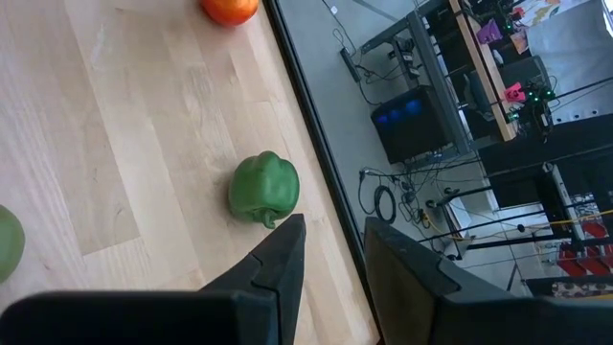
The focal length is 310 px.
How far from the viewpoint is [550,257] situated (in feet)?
12.66

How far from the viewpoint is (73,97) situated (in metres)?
0.29

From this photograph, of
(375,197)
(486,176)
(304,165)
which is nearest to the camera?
(304,165)

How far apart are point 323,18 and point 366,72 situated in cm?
58.4

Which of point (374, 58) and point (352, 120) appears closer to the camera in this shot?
point (352, 120)

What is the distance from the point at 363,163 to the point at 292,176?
75.67 inches

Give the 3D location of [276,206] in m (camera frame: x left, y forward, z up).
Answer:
(0.037, 0.345, -0.036)

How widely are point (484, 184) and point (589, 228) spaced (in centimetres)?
91.5

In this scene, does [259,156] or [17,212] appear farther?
[259,156]

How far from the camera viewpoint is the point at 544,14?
3.66 meters

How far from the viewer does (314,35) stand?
2282 millimetres

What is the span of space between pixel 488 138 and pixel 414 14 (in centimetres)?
116.3

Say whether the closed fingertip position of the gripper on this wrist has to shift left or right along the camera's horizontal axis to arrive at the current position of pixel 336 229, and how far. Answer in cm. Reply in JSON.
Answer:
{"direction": "right", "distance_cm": 3.3}

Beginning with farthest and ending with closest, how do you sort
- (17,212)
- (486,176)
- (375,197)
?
(486,176), (375,197), (17,212)

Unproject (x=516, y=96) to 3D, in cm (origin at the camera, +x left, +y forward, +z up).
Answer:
(-168.9, 250.8, 63.5)

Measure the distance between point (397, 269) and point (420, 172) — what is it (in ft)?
9.47

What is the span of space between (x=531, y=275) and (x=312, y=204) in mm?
4778

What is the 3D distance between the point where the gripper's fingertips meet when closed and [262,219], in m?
0.26

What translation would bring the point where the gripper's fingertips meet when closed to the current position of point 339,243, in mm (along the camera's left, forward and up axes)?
(-37, 393, -95)

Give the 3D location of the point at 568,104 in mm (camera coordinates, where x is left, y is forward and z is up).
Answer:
(-3058, 3629, 818)

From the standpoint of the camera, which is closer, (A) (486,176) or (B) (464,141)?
(B) (464,141)

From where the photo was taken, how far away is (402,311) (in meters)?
0.07

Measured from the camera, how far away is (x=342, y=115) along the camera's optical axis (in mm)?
2232

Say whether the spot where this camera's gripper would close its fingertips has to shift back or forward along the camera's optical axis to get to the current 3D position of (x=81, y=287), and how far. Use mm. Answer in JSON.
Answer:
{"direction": "forward", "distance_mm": 144}

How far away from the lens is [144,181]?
1.025 ft

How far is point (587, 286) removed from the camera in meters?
3.94

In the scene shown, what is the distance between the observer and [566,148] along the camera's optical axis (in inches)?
136.16
